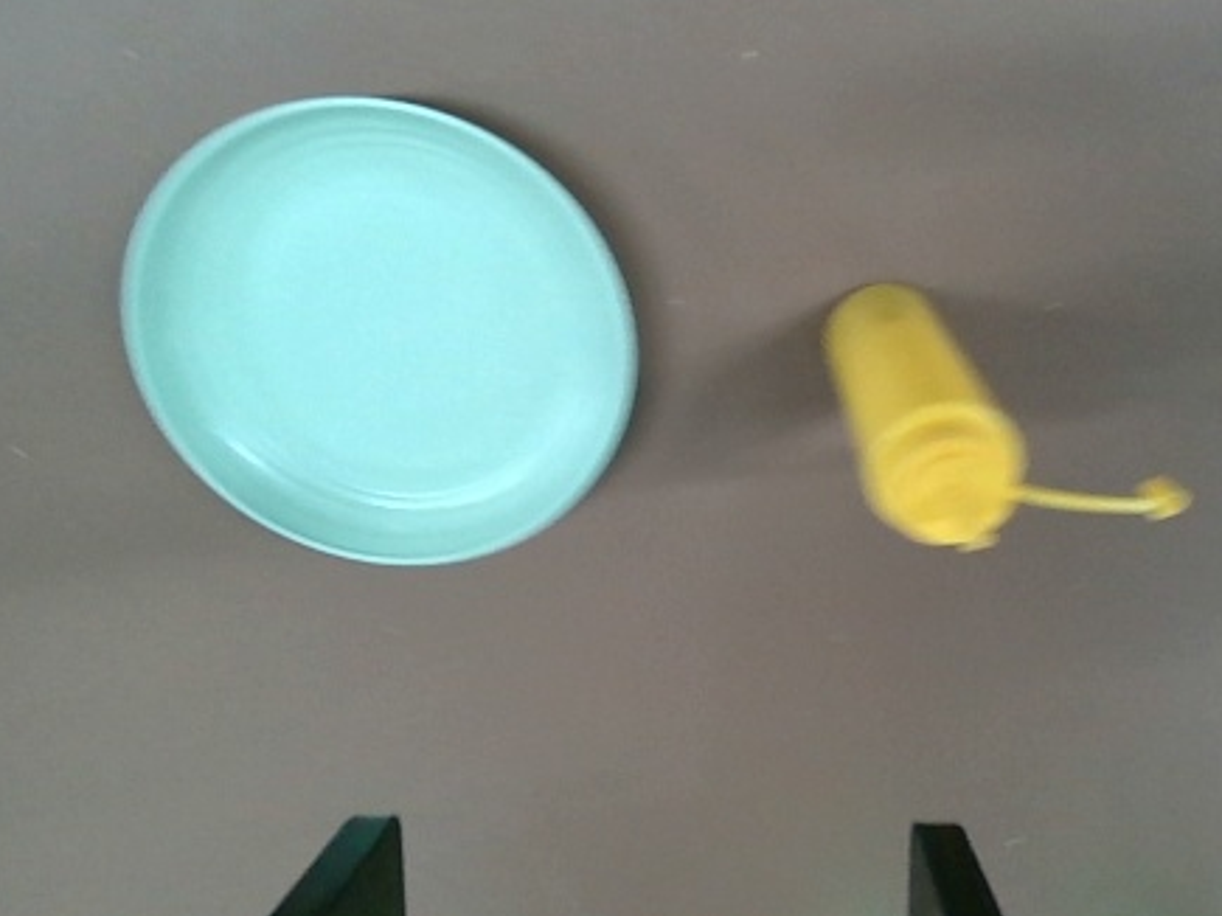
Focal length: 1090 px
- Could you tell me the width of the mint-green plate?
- 0.201m
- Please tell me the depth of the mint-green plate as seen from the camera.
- 0.455m
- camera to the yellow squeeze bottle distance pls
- 0.335m
